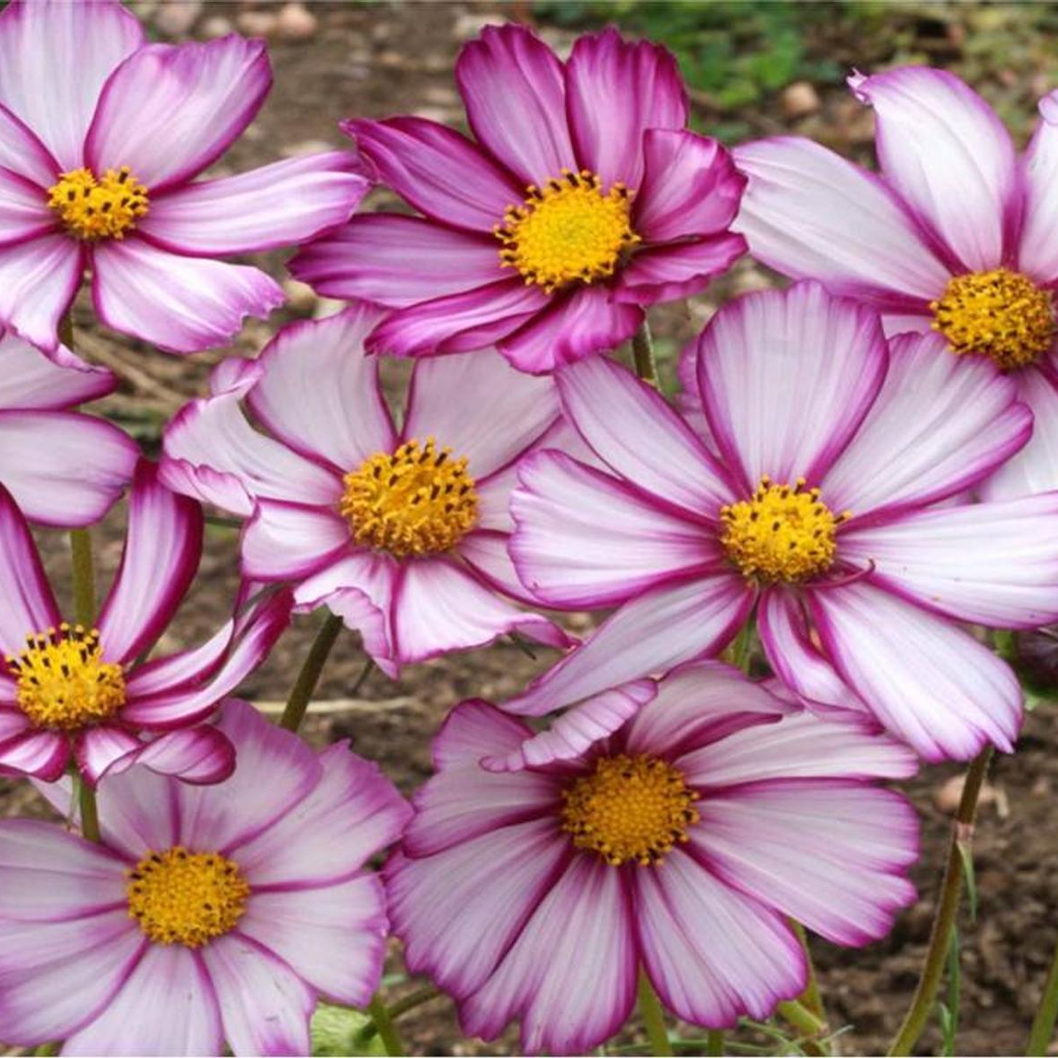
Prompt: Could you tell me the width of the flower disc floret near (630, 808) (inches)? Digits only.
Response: 0.7

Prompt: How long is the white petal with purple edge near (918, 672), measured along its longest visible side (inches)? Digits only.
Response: 1.2

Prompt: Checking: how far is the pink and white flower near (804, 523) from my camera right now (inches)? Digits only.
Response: 17.5

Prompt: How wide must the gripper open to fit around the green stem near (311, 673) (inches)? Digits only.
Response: 0.1

